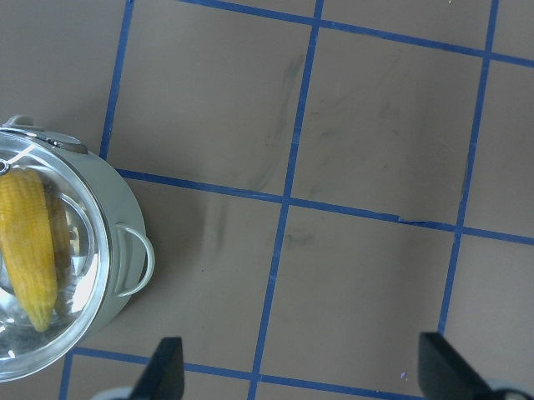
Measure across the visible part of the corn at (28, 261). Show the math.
Physical span ≈ 17.8 cm
Endpoints: (16, 167), (37, 331)
Apparent span = √((37 − 16)² + (331 − 167)²) = 165 px
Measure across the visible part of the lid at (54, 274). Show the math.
Physical span ≈ 21.2 cm
Endpoints: (54, 143), (54, 360)
Apparent span = 360 − 143 = 217 px
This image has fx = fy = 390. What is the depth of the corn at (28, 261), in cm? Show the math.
Depth = focal length × physical span / apparent span = 390 × 17.8 / 165 = 42.1 cm
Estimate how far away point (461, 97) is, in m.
0.516
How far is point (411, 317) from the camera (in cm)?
51.9
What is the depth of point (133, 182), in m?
0.500
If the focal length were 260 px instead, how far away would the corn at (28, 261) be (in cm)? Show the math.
Depth = focal length × physical span / apparent span = 260 × 17.8 / 165 = 28.0 cm
